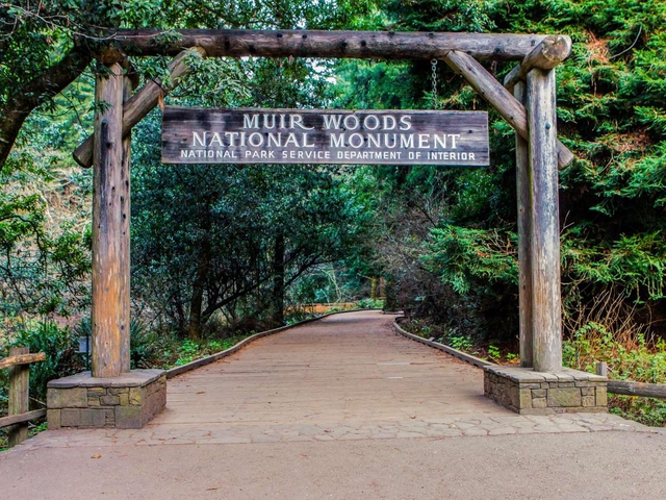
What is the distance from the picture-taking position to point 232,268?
56.8ft

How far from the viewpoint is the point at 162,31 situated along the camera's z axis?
19.0ft

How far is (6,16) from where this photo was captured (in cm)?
502

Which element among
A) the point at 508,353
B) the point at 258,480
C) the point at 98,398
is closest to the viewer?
the point at 258,480

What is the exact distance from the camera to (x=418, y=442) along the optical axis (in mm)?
4906

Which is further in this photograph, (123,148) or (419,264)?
(419,264)

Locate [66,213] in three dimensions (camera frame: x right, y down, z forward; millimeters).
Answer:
(-7562, -1047, 16000)

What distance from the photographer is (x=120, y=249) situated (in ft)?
19.1

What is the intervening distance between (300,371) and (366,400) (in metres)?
3.15

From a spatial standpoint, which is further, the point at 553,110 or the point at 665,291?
the point at 665,291

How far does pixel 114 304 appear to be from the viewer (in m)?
5.72

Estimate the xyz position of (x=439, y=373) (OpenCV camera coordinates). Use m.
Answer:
(1.74, 2.01, 9.20)

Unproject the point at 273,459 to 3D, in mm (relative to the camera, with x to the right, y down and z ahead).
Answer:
(-474, 1662, 4477)

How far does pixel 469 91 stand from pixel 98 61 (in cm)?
664

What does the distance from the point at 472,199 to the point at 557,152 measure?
461 centimetres

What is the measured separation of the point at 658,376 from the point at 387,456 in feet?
13.4

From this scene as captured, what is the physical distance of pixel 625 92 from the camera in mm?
8711

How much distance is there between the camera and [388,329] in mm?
20125

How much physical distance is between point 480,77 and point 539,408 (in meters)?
3.60

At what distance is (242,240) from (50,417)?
1140 cm

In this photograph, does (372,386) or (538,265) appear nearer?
(538,265)

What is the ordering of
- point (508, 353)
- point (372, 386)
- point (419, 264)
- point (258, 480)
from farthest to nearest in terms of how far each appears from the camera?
point (419, 264) > point (508, 353) > point (372, 386) > point (258, 480)

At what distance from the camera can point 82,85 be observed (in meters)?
27.5
